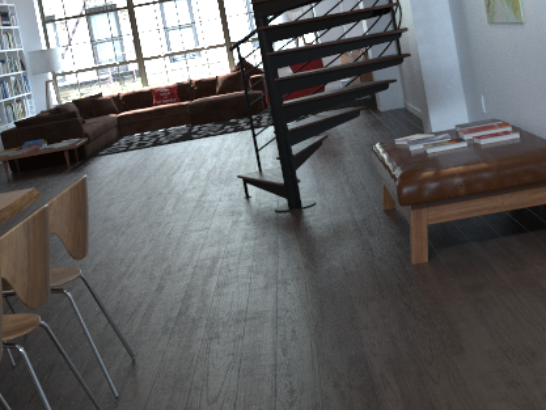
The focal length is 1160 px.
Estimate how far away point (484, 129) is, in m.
6.754
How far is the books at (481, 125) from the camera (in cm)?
709.3
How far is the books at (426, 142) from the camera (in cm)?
673.8
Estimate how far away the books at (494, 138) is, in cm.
644.5
